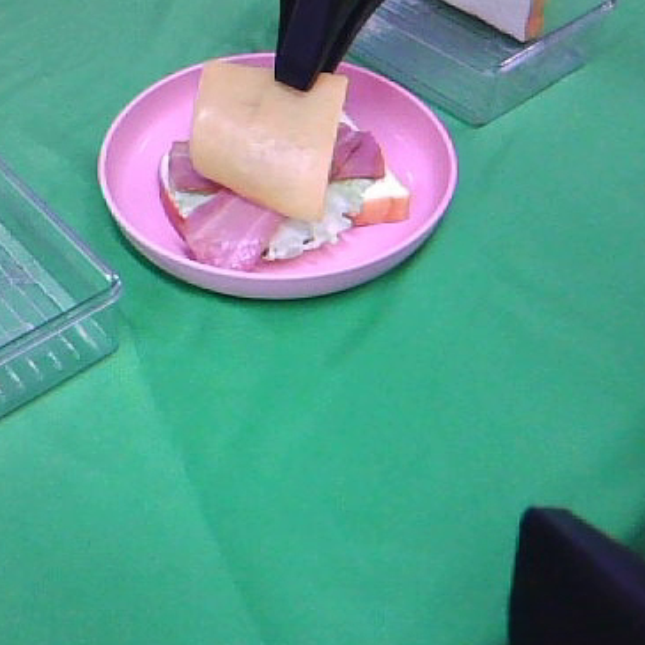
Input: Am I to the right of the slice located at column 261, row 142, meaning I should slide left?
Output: no
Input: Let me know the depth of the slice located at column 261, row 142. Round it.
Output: 0.47 metres
